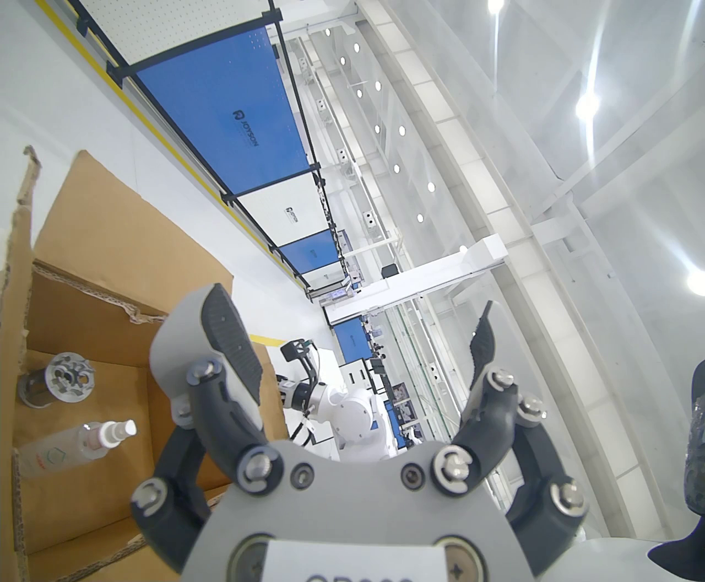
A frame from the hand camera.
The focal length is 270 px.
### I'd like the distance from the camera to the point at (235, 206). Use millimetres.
3015 mm.

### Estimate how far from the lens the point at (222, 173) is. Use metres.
2.554 m.

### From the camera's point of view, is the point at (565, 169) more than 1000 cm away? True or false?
False.

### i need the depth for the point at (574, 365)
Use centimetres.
468.6 cm.

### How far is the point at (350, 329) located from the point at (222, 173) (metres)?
4.836 m.

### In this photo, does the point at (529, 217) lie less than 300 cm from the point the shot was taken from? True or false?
False.

